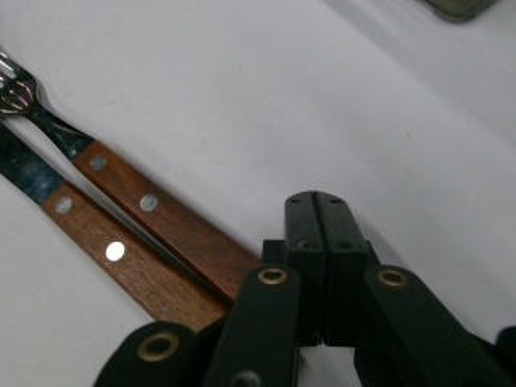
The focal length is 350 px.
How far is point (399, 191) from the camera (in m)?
0.117
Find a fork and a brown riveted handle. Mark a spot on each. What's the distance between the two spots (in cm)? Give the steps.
Fork: pixel (212, 253), depth ≈ 10.5 cm
Brown riveted handle: pixel (170, 295), depth ≈ 10.1 cm
Gap in the image plane ≈ 1.6 cm
Depth gap = 10.5 − 10.1 = 0.4 cm
Distance = √(gap in the image plane² + depth gap²) = √(1.6² + 0.4²) = 1.6 cm
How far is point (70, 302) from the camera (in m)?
0.112
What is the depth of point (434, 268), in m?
0.106
